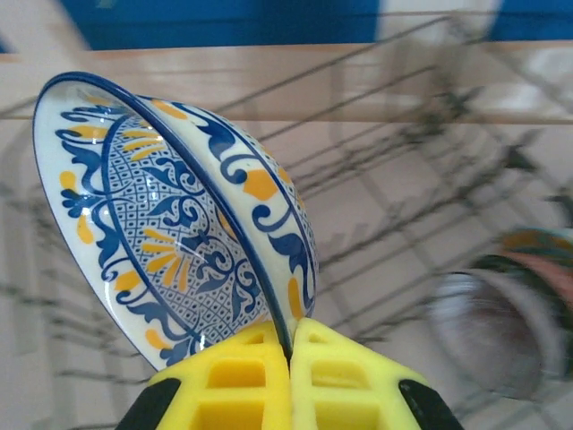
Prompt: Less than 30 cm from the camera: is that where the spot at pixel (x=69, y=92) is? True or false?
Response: True

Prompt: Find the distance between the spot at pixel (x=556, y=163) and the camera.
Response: 47.9 cm

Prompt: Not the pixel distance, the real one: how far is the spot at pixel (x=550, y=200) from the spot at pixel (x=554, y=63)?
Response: 17.9 cm

